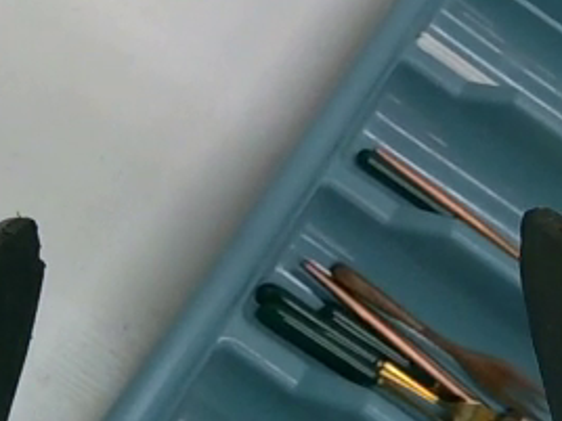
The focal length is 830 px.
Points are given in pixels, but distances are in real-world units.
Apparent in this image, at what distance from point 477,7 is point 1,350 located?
21.61 inches

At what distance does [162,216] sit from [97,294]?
63 millimetres

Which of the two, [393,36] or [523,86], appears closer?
[393,36]

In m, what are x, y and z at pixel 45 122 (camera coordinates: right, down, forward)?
(-0.147, -0.056, 0.520)

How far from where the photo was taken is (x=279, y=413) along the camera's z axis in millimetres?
464

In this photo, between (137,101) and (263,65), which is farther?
(263,65)

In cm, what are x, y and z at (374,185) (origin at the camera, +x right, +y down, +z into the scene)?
(6.3, -1.8, 56.3)

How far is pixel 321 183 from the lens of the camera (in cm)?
49.7

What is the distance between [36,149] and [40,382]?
0.14 m

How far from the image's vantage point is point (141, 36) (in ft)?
1.86

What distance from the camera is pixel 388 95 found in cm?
56.4

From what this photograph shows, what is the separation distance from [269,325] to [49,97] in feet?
0.66

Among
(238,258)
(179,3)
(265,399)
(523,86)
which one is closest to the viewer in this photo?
(238,258)

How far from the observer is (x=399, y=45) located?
518 mm

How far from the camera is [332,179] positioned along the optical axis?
1.631ft

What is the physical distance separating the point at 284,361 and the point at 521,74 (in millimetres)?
315

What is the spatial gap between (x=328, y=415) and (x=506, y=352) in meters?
0.14

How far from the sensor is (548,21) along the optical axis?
0.61 m

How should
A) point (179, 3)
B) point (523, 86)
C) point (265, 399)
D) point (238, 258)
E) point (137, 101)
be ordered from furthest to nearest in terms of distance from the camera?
point (523, 86) > point (179, 3) > point (137, 101) > point (265, 399) > point (238, 258)

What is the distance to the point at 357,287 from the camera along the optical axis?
517mm

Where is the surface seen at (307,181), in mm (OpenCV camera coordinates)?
(15, -17, 461)

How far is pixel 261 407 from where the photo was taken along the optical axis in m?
0.47

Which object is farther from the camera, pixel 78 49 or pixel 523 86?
pixel 523 86
